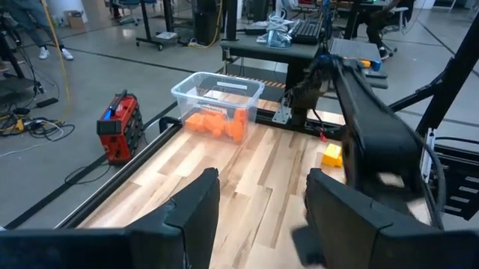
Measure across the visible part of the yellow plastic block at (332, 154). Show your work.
Real size ≈ 6.6 cm
Opposite edges: (331, 166), (333, 144)
Apparent size = √((333 − 331)² + (166 − 144)²) = 22 px
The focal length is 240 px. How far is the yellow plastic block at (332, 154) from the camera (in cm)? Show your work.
Depth = focal length × real size ÷ apparent size = 240 × 6.6 ÷ 22 = 72.0 cm
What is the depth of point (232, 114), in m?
0.714
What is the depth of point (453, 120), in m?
2.586
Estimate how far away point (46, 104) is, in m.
2.607
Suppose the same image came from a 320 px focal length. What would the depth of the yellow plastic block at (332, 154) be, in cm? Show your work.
Depth = focal length × real size ÷ apparent size = 320 × 6.6 ÷ 22 = 96.0 cm
